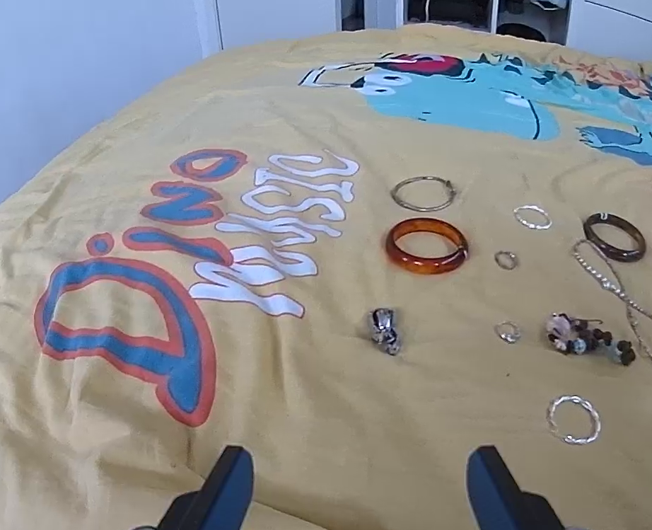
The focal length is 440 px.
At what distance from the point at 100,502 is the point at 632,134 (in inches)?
34.13

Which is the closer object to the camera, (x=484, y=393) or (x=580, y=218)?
(x=484, y=393)

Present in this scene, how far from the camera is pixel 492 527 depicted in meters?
0.078

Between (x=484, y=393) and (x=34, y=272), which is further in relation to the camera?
(x=34, y=272)

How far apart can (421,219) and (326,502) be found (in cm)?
28.4

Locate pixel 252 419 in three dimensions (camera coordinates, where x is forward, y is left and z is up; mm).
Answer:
(255, 47, -94)

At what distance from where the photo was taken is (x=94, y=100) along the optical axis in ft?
5.156

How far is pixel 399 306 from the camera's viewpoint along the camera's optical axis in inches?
12.95

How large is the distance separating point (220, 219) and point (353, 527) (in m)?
0.316

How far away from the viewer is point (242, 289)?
34.1 cm

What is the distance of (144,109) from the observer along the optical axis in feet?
2.755

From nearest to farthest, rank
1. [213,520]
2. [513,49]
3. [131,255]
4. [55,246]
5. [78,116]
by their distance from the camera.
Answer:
[213,520] → [131,255] → [55,246] → [513,49] → [78,116]

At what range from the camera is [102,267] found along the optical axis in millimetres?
395

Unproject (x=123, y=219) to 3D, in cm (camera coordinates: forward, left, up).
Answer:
(46.6, 23.4, 6.0)

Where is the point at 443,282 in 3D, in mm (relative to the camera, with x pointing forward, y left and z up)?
(350, -96, -13)

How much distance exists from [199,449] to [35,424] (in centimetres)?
15.0

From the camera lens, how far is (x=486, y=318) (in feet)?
1.038

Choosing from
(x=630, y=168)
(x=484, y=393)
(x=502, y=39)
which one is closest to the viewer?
(x=484, y=393)

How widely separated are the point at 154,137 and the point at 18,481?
22.54 inches

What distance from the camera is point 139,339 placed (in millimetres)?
312

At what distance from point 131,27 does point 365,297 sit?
6.635 ft

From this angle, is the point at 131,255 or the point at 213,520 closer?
the point at 213,520

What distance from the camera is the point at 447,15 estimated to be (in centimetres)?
156.3
